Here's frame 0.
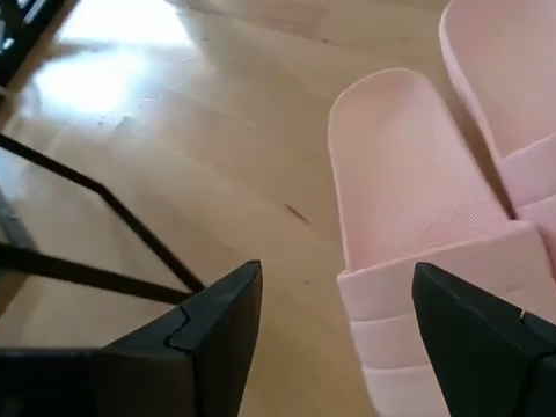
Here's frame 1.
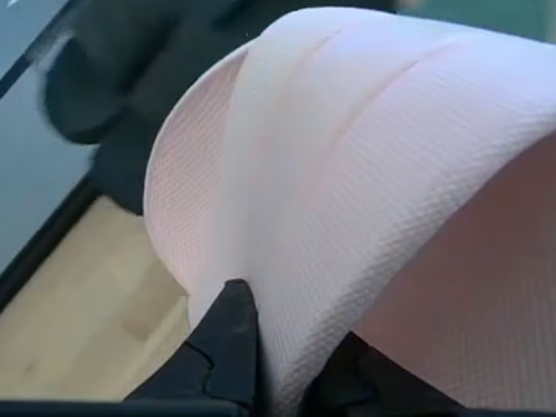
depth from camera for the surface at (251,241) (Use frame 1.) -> 10.8 cm.
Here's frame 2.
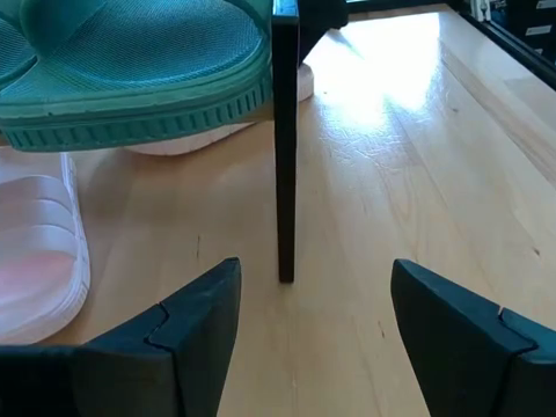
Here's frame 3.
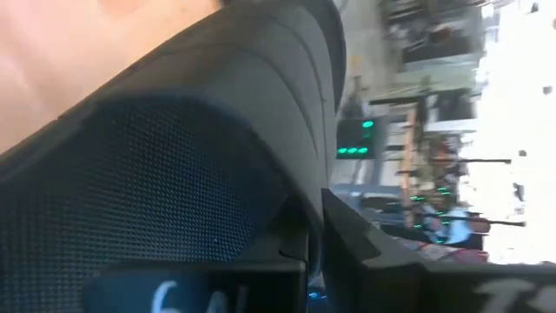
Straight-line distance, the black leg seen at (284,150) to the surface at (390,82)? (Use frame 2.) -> 34.5 cm.
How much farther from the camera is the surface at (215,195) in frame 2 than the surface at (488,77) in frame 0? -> 13.1 cm.
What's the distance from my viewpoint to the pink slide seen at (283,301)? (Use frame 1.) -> 8.5 cm.
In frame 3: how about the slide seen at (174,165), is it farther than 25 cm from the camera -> No.
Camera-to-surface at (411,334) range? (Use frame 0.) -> 16.9 cm.
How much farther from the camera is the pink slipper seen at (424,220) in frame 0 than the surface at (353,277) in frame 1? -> 14.0 cm.
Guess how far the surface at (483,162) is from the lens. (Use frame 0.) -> 22.6 cm.
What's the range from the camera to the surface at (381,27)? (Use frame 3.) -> 442.6 cm.
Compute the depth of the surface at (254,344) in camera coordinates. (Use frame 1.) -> 7.7 cm.
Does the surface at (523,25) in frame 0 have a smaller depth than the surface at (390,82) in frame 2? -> Yes.
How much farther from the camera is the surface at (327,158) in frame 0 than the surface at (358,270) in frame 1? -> 21.2 cm.
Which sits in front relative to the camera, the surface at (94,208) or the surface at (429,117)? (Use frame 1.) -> The surface at (429,117).
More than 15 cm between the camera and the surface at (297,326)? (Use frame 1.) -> No.
